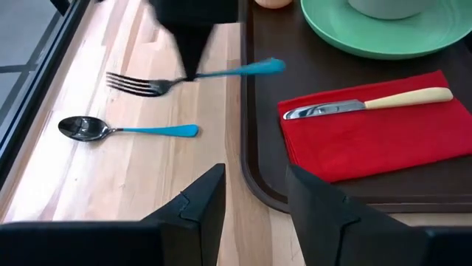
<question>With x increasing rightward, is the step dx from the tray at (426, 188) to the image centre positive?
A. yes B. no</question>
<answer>B.</answer>
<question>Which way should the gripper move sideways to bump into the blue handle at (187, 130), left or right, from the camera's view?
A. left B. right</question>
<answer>A.</answer>
